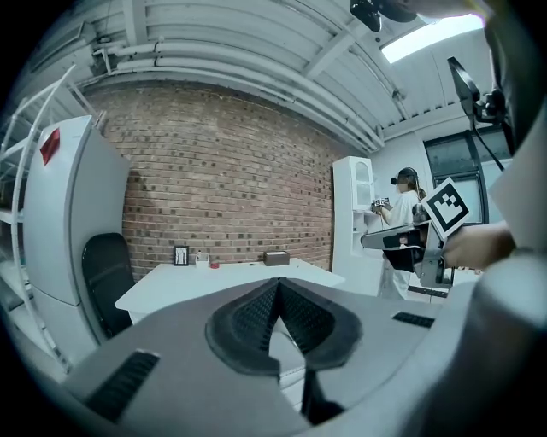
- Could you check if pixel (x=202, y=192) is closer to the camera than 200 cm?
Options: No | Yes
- Yes
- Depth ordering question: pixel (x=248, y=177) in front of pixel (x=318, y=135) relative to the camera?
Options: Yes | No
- Yes
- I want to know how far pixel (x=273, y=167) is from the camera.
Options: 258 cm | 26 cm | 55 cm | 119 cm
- 119 cm
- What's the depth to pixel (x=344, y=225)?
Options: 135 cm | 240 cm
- 135 cm
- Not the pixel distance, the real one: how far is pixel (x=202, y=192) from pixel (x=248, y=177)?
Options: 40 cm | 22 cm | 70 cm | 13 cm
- 40 cm
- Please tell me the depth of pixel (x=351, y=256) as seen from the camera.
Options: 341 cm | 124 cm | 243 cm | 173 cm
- 124 cm
